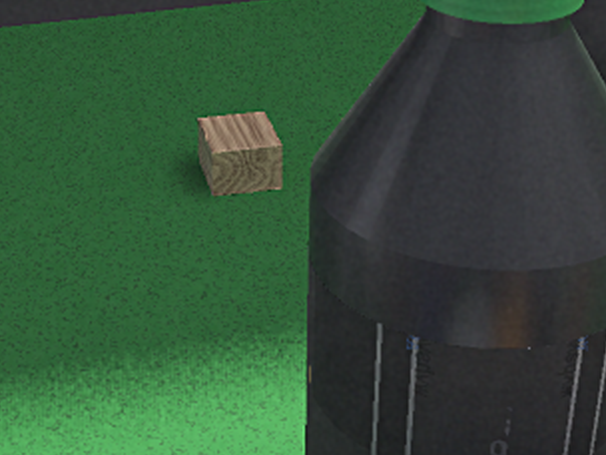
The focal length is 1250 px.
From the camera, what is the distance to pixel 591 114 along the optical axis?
0.225 m

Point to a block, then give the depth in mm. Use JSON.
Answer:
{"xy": [240, 154], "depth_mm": 469}

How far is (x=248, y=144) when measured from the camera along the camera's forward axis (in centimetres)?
47.1

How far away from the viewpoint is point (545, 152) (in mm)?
220

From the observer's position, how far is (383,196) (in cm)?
22.6

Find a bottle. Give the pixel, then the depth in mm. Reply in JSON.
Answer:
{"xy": [473, 260], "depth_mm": 219}

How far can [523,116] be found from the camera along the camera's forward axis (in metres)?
0.219

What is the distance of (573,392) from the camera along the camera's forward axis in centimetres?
23.6
